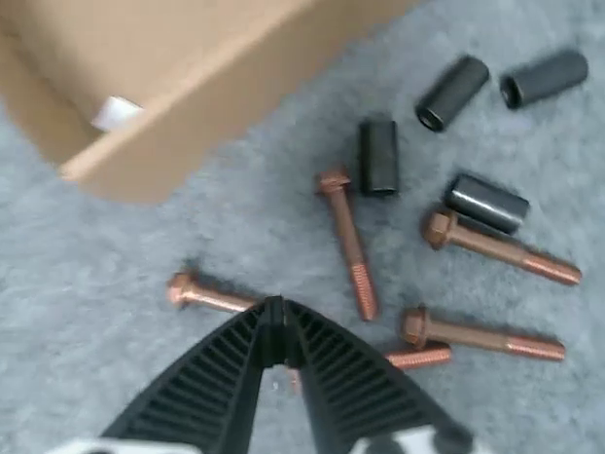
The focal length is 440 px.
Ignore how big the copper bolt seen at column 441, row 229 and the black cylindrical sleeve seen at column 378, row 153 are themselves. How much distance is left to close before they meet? 1.9 centimeters
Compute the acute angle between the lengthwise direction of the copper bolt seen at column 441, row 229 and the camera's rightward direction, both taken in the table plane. 16 deg
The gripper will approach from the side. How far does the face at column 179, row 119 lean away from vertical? 0 deg
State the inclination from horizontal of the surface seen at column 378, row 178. 15 deg
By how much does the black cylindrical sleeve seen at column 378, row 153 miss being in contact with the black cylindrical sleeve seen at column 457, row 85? 1.2 centimeters
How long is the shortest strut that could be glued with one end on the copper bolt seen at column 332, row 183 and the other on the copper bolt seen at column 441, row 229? 2.8 centimeters
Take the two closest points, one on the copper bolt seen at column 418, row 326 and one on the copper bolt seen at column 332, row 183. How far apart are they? 1.2 centimeters
